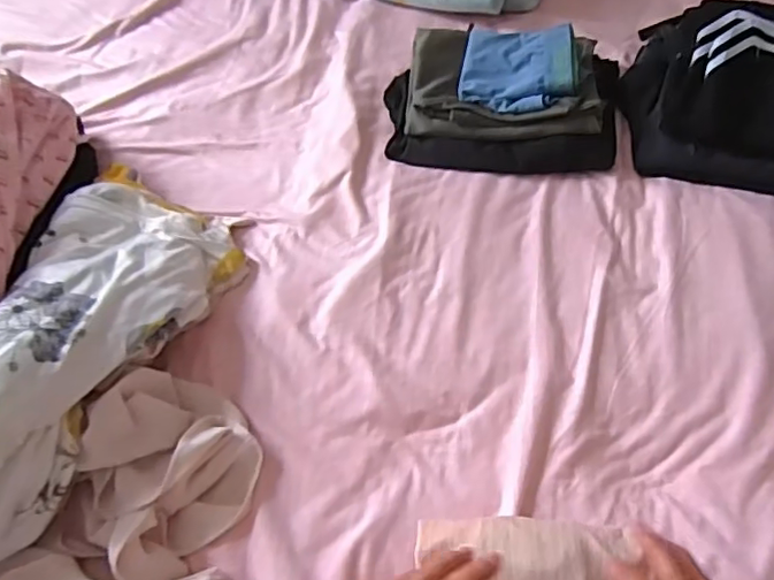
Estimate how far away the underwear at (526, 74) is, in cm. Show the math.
Edges: (458, 78), (581, 78)
Physical size: about 15.2 cm
Size in the image = 581 - 458 = 123 px
Focal length: about 650 px
Depth = focal length * physical size / size in the image = 650 * 15.2 / 123 = 80.3 cm
